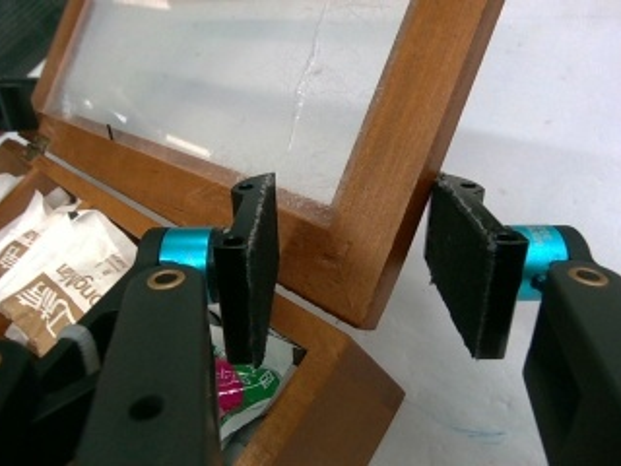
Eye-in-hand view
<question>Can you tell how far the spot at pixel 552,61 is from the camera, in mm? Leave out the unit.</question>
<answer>175</answer>
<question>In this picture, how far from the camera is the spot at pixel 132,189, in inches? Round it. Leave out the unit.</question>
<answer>7</answer>
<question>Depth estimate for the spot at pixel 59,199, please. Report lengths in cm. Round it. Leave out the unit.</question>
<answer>21</answer>
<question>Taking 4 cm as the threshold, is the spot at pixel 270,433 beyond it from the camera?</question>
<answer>yep</answer>
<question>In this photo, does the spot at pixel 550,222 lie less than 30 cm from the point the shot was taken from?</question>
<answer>yep</answer>
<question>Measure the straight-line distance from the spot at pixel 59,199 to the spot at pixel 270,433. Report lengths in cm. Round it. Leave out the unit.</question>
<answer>18</answer>
